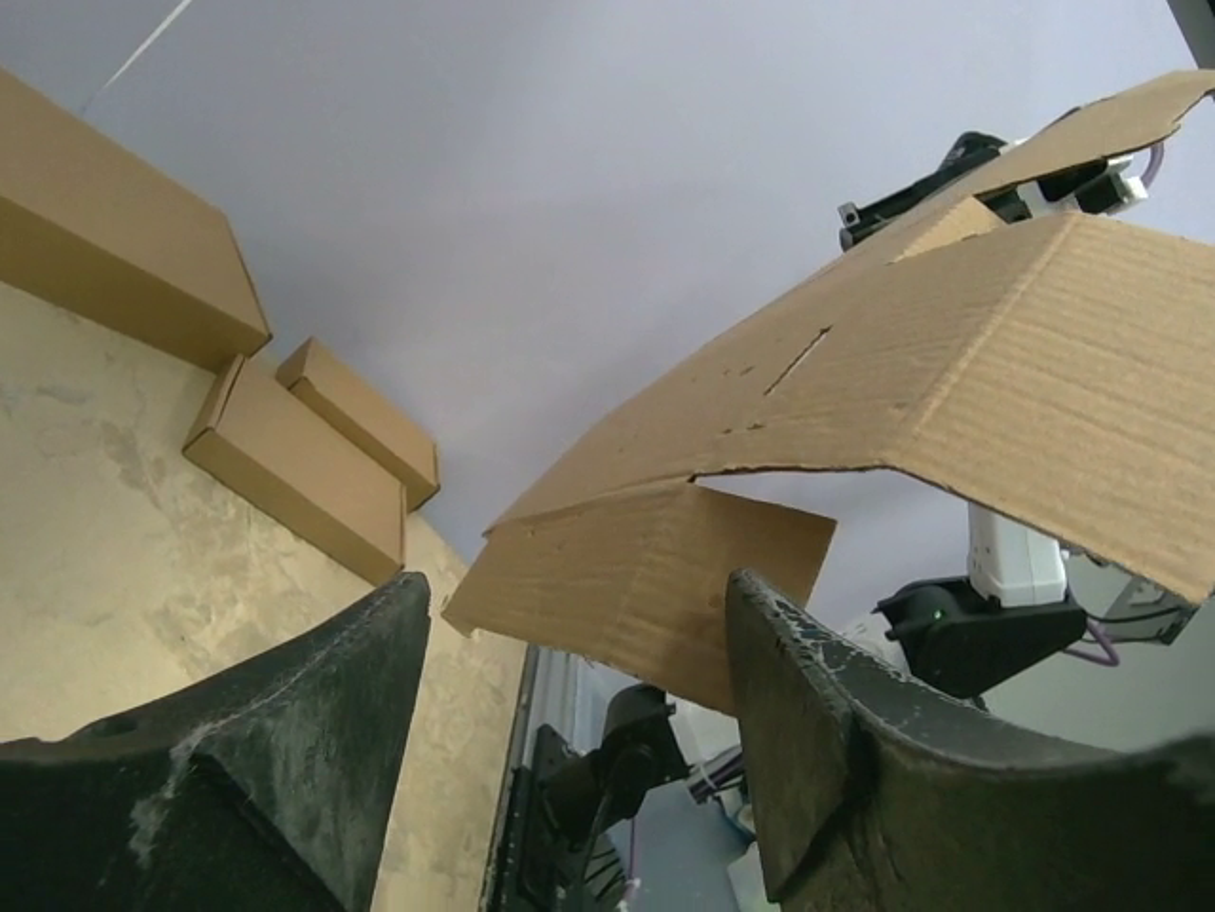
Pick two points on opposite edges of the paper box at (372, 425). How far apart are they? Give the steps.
True size ≈ 19.6 cm
Edge pixels: (295, 351), (437, 489)
Size in the image = √((437 − 295)² + (489 − 351)²) = 198 px
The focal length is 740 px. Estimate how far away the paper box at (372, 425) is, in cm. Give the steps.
Depth = focal length × true size / size in the image = 740 × 19.6 / 198 = 73.3 cm
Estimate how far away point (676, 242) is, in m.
0.81
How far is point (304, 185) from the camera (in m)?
0.78
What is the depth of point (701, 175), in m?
0.79
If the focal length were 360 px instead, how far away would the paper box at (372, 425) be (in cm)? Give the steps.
Depth = focal length × true size / size in the image = 360 × 19.6 / 198 = 35.6 cm
